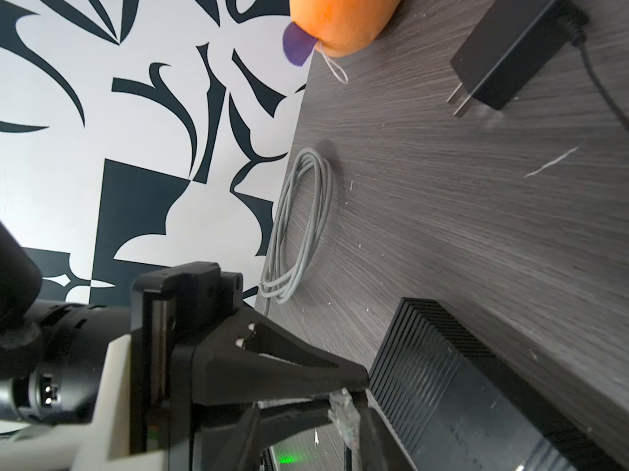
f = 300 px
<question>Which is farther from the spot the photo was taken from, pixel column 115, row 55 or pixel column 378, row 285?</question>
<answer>pixel column 115, row 55</answer>
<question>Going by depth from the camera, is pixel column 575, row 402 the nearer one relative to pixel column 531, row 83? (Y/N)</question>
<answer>Y</answer>
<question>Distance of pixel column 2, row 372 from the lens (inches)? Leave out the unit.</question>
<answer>5.0</answer>
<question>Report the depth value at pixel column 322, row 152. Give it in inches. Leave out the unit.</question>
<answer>16.1</answer>
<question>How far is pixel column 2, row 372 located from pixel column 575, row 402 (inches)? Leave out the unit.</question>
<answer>9.6</answer>
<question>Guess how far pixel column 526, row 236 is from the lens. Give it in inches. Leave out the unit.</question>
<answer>6.0</answer>
